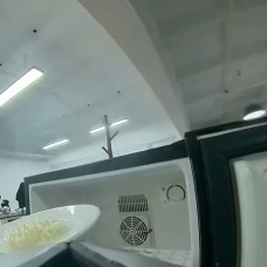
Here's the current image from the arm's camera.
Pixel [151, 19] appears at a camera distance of 2.71 meters.
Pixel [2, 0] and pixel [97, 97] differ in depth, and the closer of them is pixel [2, 0].
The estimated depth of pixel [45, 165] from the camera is 5.61 meters.
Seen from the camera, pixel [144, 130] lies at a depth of 5.57 meters.
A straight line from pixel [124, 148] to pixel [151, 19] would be 3.67 meters long.
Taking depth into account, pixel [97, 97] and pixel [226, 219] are 4.70 meters apart.
